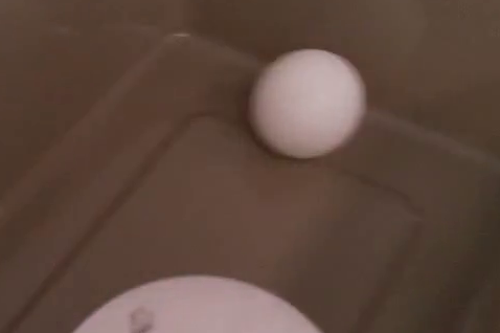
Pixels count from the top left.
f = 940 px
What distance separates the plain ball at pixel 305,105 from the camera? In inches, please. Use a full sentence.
Seen from the camera, the plain ball at pixel 305,105 lies at a depth of 13.2 inches.
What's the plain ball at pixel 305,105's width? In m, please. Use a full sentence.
The real width of the plain ball at pixel 305,105 is roughly 0.042 metres.
